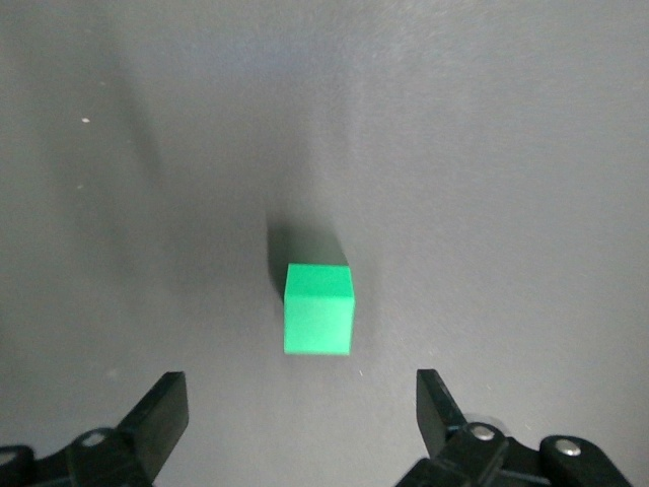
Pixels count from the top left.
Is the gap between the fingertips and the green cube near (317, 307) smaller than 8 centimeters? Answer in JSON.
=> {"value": true}
